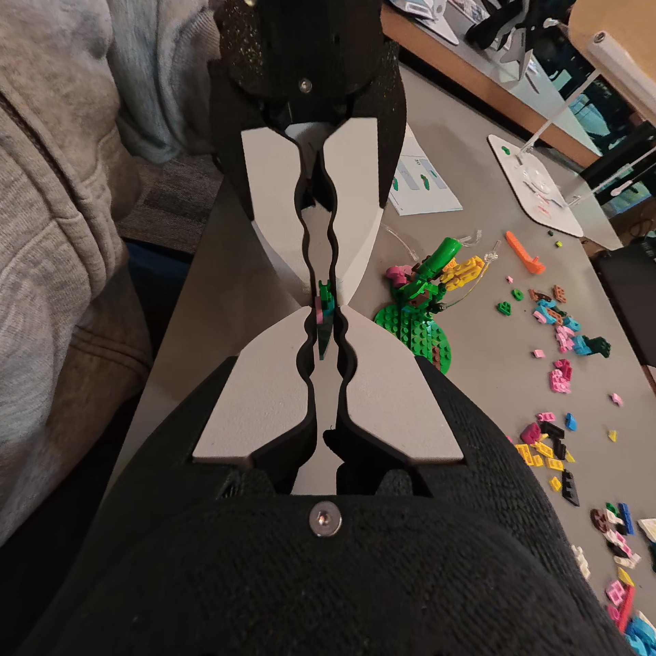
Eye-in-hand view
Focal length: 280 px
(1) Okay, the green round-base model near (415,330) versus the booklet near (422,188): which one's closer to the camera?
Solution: The green round-base model
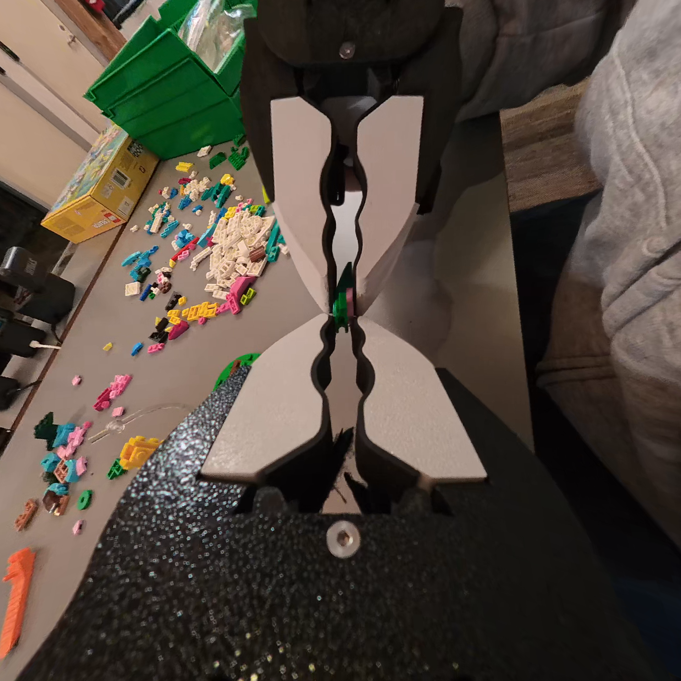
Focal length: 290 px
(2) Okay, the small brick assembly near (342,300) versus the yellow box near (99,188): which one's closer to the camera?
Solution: The small brick assembly
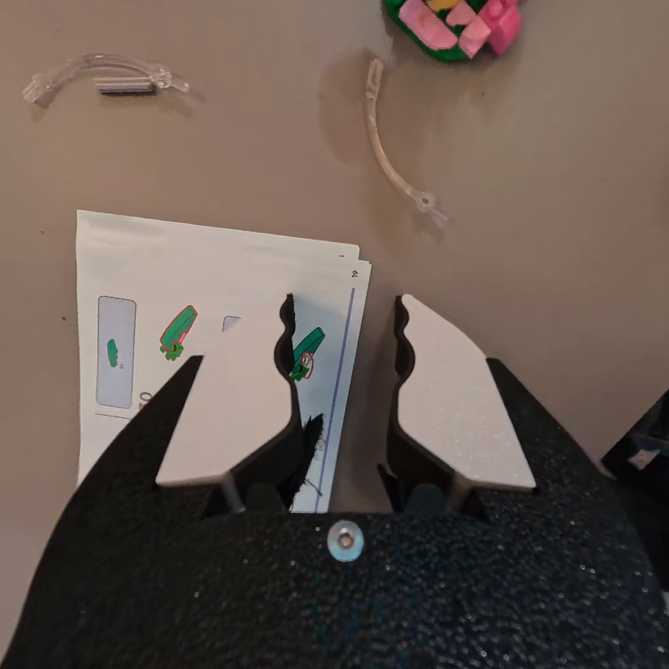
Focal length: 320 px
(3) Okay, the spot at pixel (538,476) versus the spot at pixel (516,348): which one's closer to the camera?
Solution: The spot at pixel (538,476)
